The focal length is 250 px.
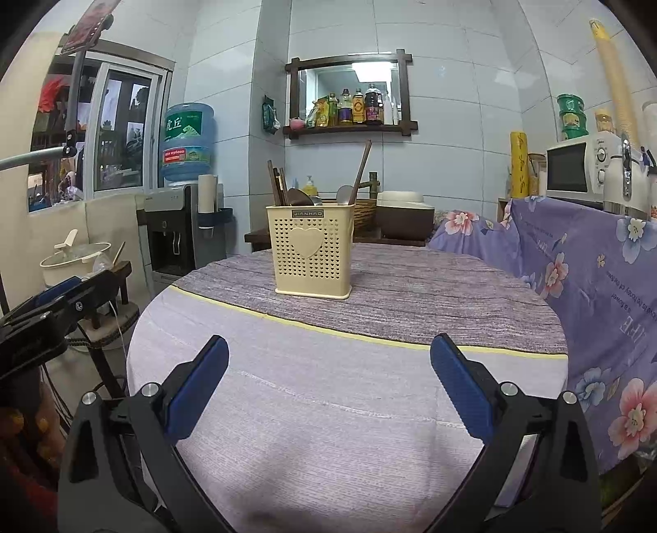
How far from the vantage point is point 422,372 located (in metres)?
0.231

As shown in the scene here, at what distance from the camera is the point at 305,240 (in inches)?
15.84

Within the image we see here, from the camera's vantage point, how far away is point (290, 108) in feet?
4.343

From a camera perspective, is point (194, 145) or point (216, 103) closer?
point (194, 145)

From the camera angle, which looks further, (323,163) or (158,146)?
(323,163)

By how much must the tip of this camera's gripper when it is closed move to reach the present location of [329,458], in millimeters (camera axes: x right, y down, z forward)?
(-1, 102, 11)

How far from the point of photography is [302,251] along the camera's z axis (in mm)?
409

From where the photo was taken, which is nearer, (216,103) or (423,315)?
(423,315)

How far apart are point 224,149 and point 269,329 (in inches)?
43.82

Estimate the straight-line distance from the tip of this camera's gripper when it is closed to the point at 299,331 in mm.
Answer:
205

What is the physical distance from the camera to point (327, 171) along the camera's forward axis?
1.399 metres

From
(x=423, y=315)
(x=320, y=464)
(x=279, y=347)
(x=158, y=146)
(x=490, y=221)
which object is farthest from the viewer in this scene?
(x=158, y=146)

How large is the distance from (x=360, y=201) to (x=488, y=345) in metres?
0.860

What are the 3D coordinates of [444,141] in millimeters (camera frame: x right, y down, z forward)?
(642, -684, 1179)

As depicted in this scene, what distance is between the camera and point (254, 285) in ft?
1.578

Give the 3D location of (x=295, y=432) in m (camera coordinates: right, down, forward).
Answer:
(-0.027, 0.133, 0.165)

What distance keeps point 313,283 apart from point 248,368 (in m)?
0.207

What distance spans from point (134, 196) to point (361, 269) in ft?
3.759

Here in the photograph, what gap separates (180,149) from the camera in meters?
0.904

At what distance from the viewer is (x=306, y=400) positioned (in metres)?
0.203

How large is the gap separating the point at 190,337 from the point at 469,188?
4.713 ft

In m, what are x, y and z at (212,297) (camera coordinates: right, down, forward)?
(-0.214, 0.060, 0.426)

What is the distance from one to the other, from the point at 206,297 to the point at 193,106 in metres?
0.987

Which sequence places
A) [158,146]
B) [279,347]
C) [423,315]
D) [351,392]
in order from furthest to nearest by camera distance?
1. [158,146]
2. [423,315]
3. [279,347]
4. [351,392]

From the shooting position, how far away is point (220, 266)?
600 mm

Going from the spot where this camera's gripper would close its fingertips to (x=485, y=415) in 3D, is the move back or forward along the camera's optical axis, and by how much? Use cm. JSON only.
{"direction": "back", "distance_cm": 7.1}

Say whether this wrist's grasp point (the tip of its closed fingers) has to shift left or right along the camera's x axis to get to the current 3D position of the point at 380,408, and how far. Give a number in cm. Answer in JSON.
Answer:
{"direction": "right", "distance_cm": 4.2}
